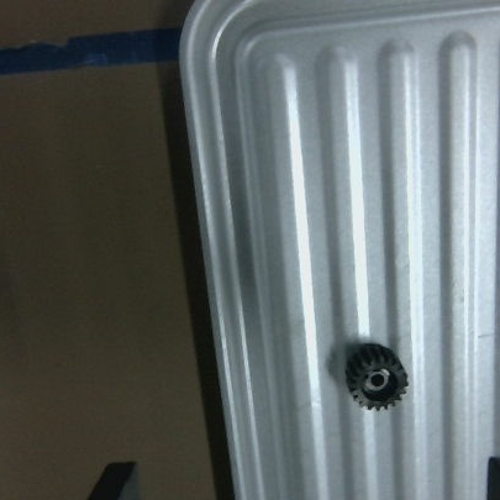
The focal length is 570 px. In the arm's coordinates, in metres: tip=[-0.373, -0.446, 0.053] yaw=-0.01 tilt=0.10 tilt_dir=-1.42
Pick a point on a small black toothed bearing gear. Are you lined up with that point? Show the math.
Small black toothed bearing gear: pixel (375, 370)
Spot straight below the gripper: (295, 385)
Gap right in the picture ≈ 0.029 m
Gap up in the picture ≈ 0.009 m
Picture right, in the arm's axes = (cos(yaw), sin(yaw)) = (cos(-0.01), sin(-0.01)) = (1.000, -0.010)
Picture up, in the arm's axes = (-sin(yaw), cos(yaw)) = (0.010, 1.000)
Move = gap right * picture right + gap up * picture up = 0.029 * (1.000, -0.010) + 0.009 * (0.010, 1.000) = (0.029, 0.009) m
Goal = tip + move = (-0.373, -0.446) + (0.029, 0.009) = (-0.344, -0.437) m
Length of the move = sqrt(0.029^2 + 0.009^2) = 0.030 m
Lined up (within 0.02 m)? 0.030 >= 0.02, so no
